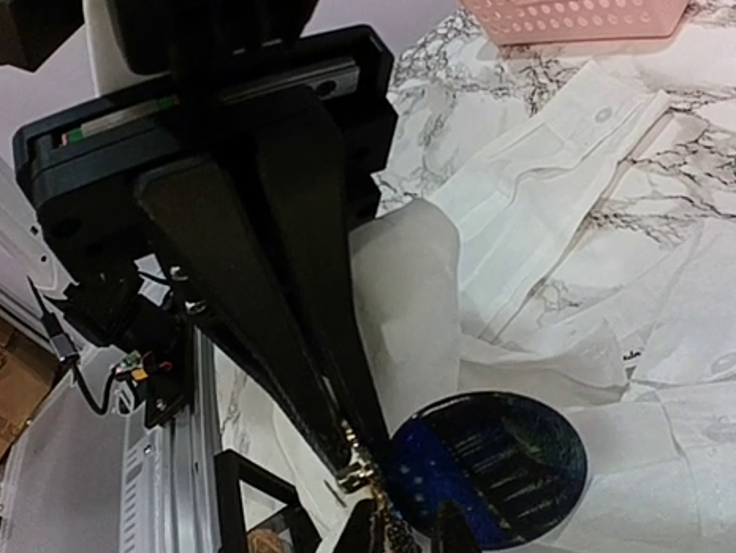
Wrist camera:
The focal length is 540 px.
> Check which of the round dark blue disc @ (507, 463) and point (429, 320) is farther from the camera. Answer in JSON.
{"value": "point (429, 320)"}
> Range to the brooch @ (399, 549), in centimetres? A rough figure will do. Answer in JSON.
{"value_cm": 10}
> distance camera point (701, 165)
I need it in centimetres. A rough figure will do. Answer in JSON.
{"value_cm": 26}
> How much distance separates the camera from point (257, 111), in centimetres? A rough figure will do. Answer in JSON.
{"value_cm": 12}
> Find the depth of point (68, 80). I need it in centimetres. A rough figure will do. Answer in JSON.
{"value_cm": 56}
